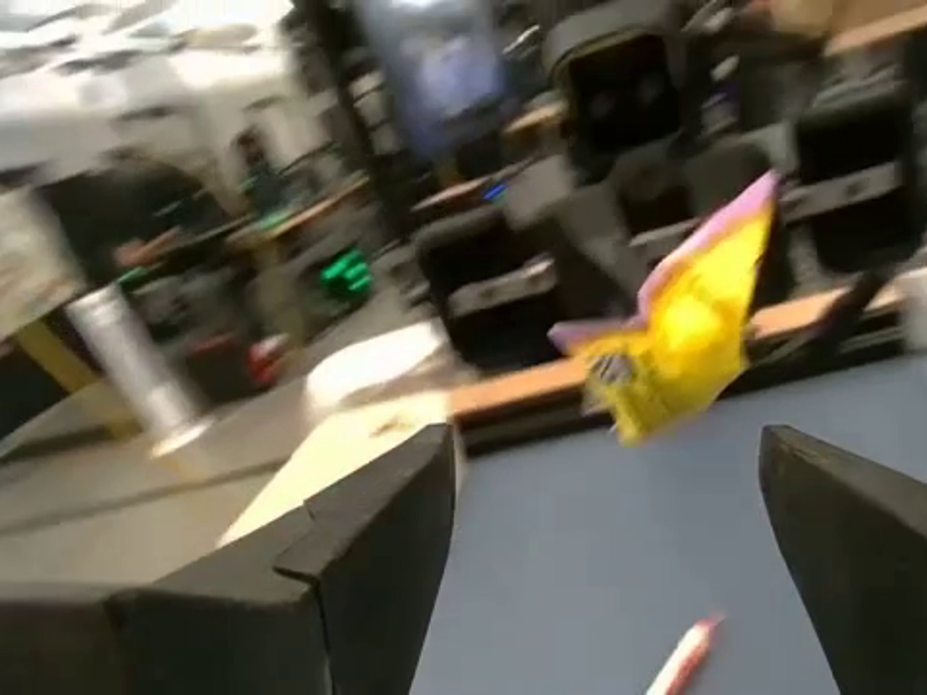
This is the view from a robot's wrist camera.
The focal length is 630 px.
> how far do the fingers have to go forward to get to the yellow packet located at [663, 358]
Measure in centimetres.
Still 4.9 cm.
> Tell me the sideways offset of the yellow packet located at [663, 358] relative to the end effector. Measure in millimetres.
It's 16 mm to the right.
